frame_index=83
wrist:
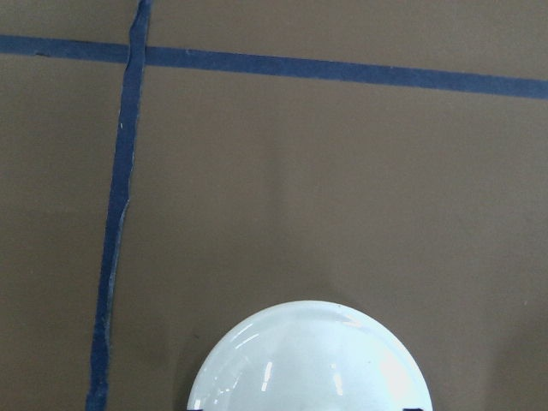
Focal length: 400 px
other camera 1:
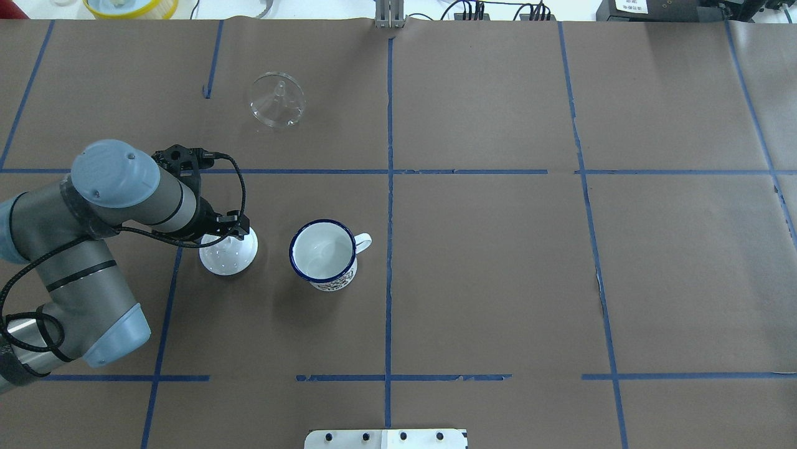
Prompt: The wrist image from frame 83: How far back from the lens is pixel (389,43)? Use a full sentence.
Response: Pixel (389,43) appears at a camera distance of 198 millimetres.

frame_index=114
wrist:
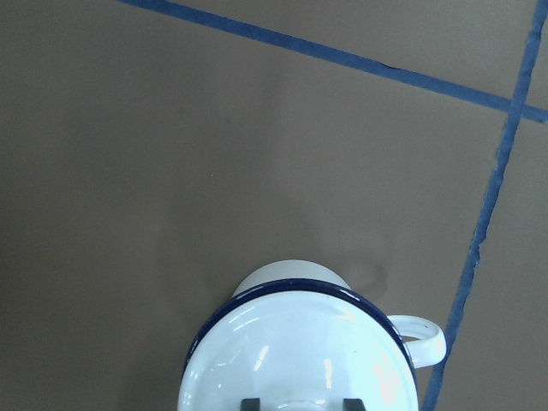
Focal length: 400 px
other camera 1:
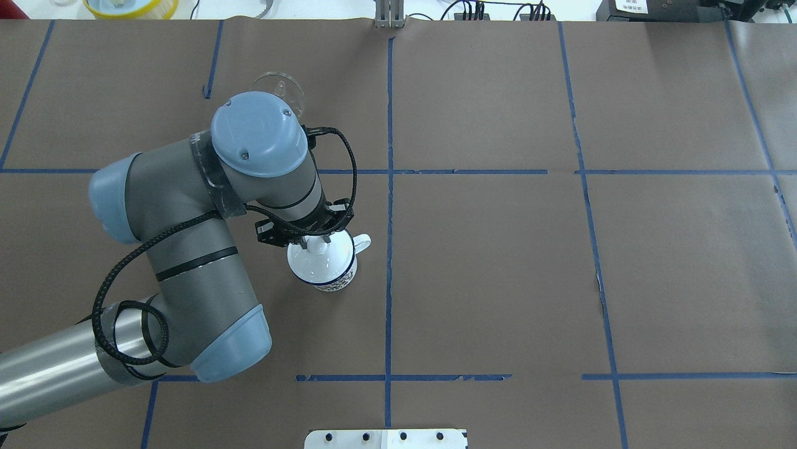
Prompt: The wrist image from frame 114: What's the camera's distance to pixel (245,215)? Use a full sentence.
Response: Measured from the camera, pixel (245,215) is 284 millimetres away.

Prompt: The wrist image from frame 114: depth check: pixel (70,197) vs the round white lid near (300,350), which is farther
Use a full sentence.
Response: In terms of distance to the camera, between pixel (70,197) and the round white lid near (300,350) the larger belongs to pixel (70,197).

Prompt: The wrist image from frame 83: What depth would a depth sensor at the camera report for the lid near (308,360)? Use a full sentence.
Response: The lid near (308,360) sits 179 millimetres from the camera.

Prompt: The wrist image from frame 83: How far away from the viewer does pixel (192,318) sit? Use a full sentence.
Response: The distance from the camera to pixel (192,318) is 187 millimetres.

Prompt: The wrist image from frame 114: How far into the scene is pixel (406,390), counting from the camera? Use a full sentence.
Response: Pixel (406,390) appears at a camera distance of 174 millimetres.

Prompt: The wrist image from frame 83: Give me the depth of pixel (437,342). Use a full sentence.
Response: The estimated depth of pixel (437,342) from the camera is 188 millimetres.

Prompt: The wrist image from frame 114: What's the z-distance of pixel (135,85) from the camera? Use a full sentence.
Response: From where the picture was taken, pixel (135,85) is about 284 millimetres away.

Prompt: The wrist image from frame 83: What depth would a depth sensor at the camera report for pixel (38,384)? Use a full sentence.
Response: The camera sees pixel (38,384) at a depth of 184 millimetres.

